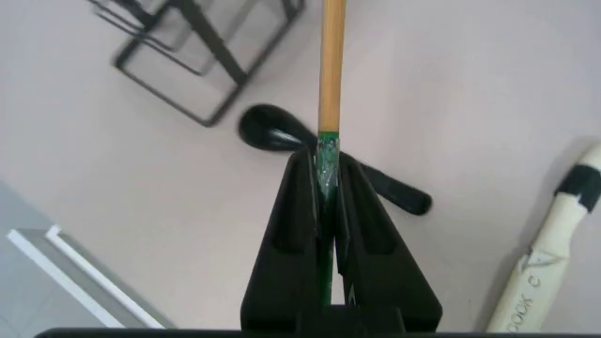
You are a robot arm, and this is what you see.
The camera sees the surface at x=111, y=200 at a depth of 10.7 in.
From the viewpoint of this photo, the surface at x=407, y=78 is 12.1 in away.
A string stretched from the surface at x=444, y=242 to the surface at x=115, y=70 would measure 14.2 in.
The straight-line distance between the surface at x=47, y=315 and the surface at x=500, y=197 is 55.3 in.
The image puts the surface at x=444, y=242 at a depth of 10.2 in.
